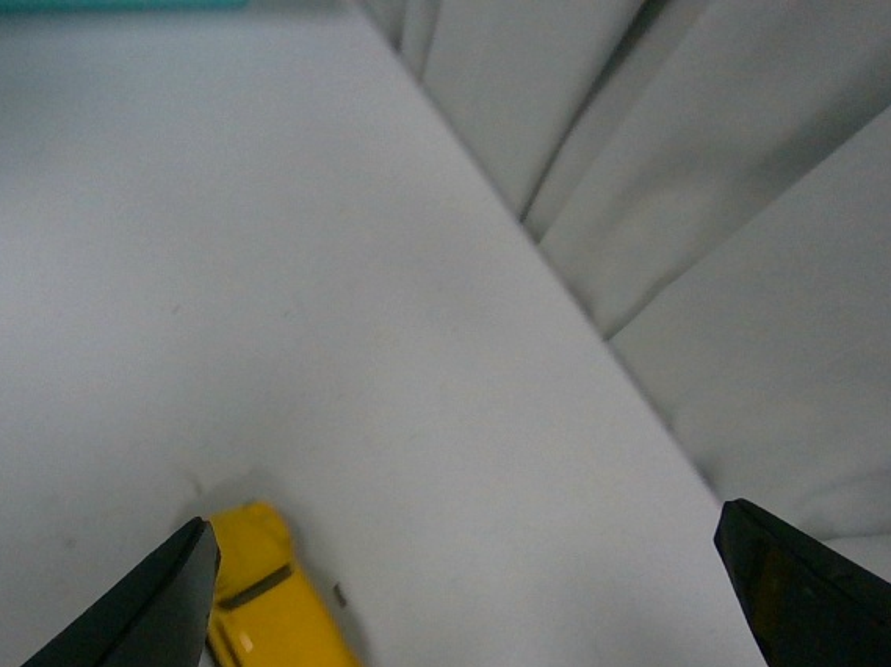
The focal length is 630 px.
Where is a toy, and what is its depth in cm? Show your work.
Location: (281, 641)
Opposite edges: (219, 666), (329, 612)
Apparent size = sqrt((329 - 219)^2 + (666 - 612)^2) = 123 px
True size ≈ 4.4 cm
Distance = focal length * true size / apparent size = 630 * 4.4 / 123 = 22.5 cm
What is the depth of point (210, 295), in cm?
33.8
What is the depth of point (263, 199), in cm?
38.3
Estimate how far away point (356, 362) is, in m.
0.34
